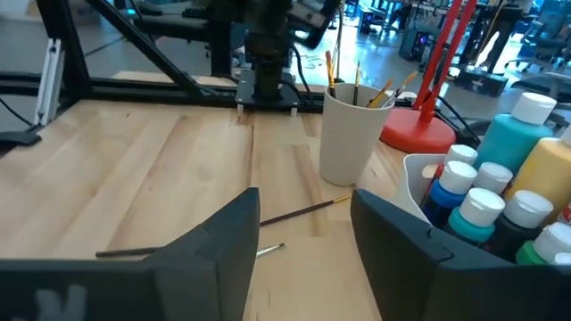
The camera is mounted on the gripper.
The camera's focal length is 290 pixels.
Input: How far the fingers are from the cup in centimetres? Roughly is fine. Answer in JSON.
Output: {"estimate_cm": 25}
